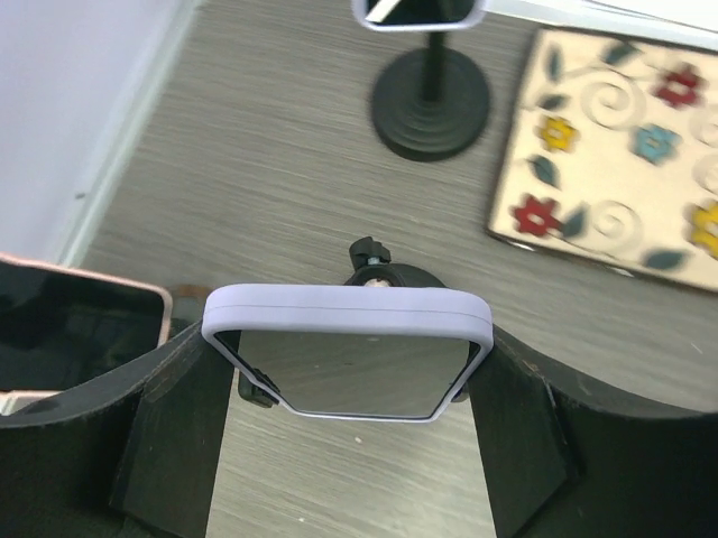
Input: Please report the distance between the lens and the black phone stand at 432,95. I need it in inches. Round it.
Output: 15 inches
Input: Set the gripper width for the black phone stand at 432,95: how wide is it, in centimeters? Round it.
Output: 11 centimeters
